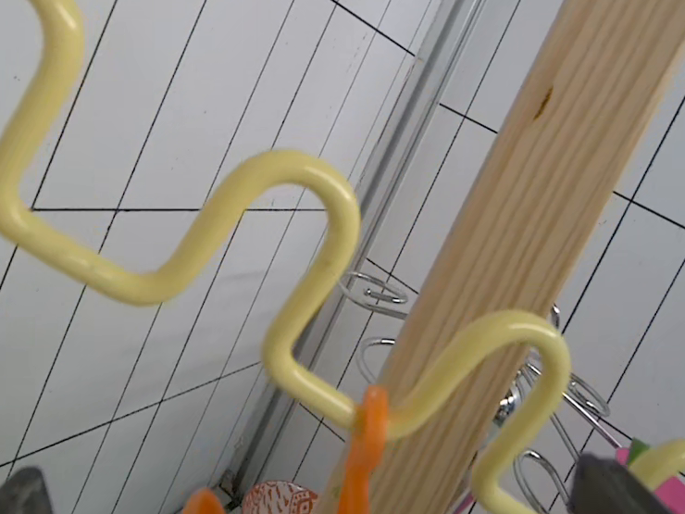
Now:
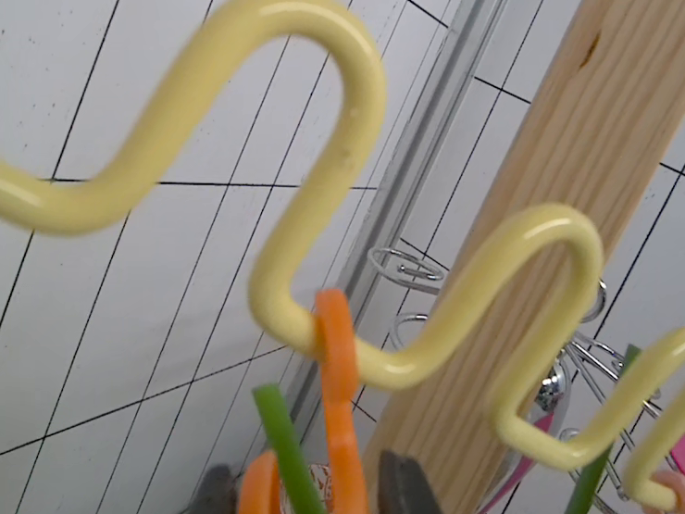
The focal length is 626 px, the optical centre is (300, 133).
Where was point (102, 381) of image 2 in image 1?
[74, 402]
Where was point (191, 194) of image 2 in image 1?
[165, 219]
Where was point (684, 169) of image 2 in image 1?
[634, 196]
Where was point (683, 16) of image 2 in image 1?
[625, 76]
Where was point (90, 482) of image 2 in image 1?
[59, 502]
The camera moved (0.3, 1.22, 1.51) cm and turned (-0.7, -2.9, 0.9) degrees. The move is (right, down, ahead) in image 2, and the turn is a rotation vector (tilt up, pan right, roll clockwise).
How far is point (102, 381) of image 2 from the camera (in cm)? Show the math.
Same point in image 1: (74, 402)
Lens distortion: small, but non-square pixels can throw off triangulation
Depth by eye ≈ 39.2 cm
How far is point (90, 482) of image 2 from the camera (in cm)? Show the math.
Same point in image 1: (59, 502)
Lens distortion: small, but non-square pixels can throw off triangulation
Depth by eye ≈ 42.6 cm
